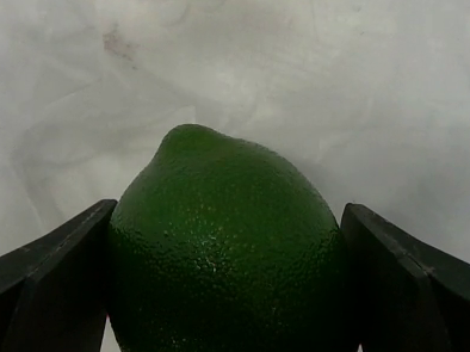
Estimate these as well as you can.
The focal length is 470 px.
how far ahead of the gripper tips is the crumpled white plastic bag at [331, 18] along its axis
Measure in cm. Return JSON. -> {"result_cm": 6.7}
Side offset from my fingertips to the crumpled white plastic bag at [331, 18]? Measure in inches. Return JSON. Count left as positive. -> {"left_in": -1.4}
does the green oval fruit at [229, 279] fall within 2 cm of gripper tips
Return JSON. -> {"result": false}
